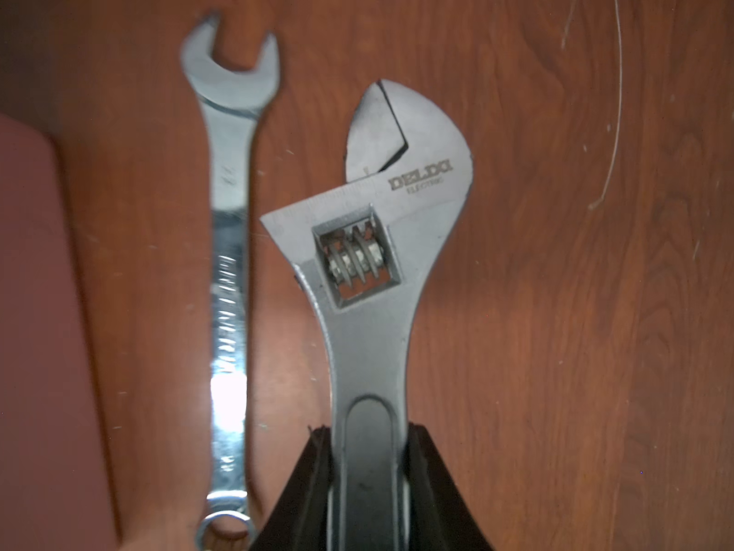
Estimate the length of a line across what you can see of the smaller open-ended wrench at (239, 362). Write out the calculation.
True span ≈ 21.5 cm
Endpoints: (230, 70), (244, 523)
Span in pixels = √((244 - 230)² + (523 - 70)²) = 453 px
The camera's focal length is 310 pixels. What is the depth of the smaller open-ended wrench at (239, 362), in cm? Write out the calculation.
Depth = focal length × true span / span in pixels = 310 × 21.5 / 453 = 14.7 cm
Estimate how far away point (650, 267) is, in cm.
18.4
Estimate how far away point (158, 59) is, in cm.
14.4
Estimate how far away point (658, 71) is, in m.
0.174
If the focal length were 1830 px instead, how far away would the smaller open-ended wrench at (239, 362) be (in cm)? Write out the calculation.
Depth = focal length × true span / span in pixels = 1830 × 21.5 / 453 = 86.9 cm
